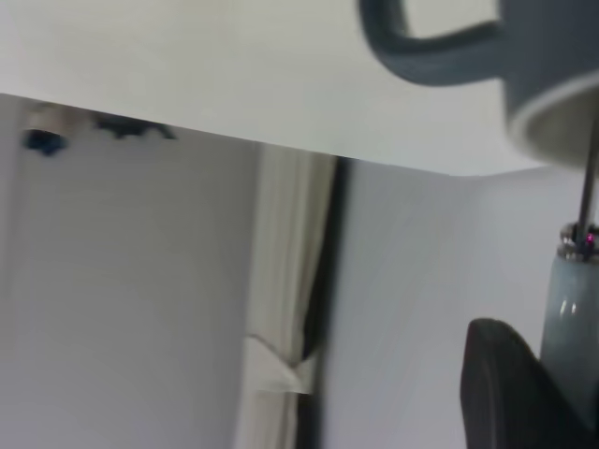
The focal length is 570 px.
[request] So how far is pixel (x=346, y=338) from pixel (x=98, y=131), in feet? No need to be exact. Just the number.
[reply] 3
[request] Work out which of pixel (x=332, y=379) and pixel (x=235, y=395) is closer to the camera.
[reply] pixel (x=332, y=379)
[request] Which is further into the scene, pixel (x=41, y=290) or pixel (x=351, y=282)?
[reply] pixel (x=41, y=290)
